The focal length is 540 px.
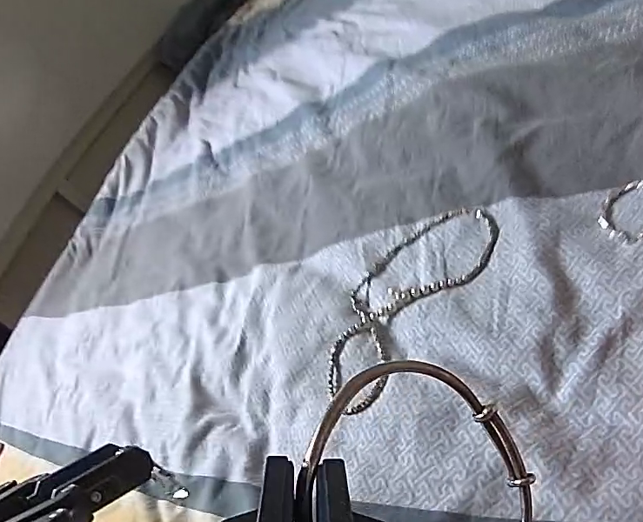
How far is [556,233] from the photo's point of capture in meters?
0.27

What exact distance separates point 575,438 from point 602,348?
4.3 centimetres

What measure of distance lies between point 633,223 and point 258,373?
0.822ft

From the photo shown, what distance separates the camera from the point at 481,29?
0.46m

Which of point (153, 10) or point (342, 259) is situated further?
point (153, 10)

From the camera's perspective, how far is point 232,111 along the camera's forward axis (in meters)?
0.83

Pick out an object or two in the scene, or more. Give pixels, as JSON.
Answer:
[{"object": "thin silver bangle", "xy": [500, 431]}]

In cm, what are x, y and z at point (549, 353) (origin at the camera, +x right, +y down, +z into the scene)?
(10.5, 4.0, 22.8)

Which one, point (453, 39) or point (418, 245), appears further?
point (453, 39)

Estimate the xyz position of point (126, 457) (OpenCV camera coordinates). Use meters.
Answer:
(-0.093, 0.092, 0.232)

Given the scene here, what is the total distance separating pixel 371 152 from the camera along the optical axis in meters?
0.44

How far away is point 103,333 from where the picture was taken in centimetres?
58.6

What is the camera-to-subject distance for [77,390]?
1.754ft

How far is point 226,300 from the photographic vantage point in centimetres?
44.7

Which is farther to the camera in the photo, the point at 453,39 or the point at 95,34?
the point at 95,34

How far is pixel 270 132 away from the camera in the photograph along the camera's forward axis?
2.122ft

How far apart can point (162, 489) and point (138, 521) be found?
32mm

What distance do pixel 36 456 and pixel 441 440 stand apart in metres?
0.47
